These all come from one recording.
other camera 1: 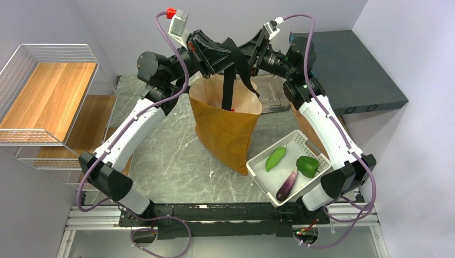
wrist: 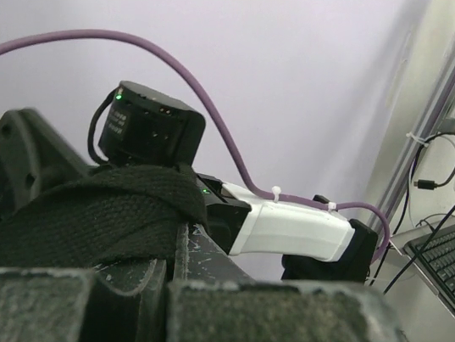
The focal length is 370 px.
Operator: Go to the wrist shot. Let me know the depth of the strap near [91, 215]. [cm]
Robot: Approx. 9.9 centimeters
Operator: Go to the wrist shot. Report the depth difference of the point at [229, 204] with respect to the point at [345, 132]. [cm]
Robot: Approx. -55.1 centimeters
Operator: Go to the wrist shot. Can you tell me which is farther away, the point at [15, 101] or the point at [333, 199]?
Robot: The point at [333, 199]
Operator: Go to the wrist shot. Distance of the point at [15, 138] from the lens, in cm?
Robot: Approx. 17.2 centimeters
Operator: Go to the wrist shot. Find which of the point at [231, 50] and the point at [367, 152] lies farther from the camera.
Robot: The point at [367, 152]
